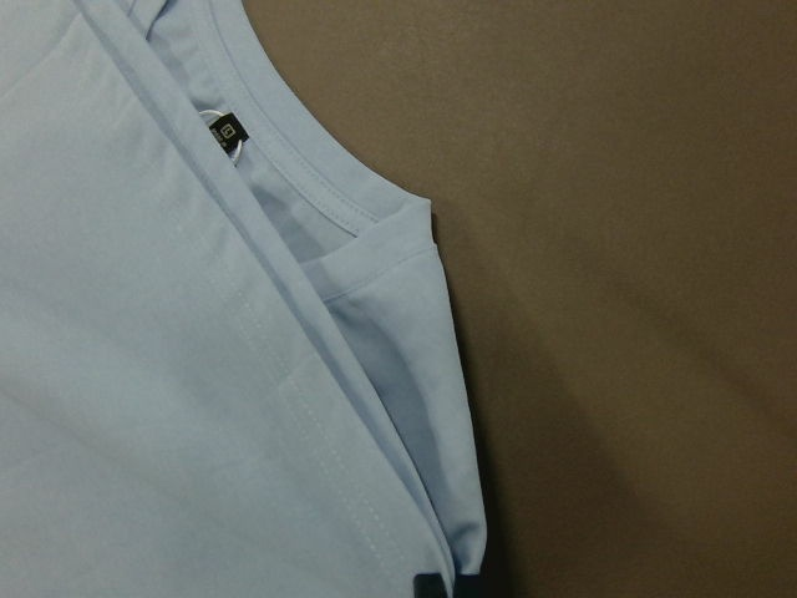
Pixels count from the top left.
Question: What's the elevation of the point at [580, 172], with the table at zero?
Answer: Approximately 0 millimetres.

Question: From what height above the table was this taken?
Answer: Approximately 202 millimetres.

